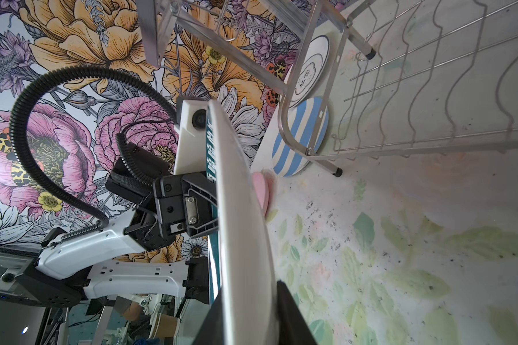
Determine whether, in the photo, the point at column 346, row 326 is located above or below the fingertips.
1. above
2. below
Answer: 2. below
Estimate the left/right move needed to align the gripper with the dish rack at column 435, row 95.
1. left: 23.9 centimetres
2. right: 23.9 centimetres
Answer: 2. right: 23.9 centimetres
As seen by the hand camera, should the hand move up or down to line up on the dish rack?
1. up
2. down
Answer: 1. up
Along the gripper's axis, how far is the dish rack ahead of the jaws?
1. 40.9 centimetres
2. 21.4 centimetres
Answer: 2. 21.4 centimetres
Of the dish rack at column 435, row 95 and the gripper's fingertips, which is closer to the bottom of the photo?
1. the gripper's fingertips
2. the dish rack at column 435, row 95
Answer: 1. the gripper's fingertips
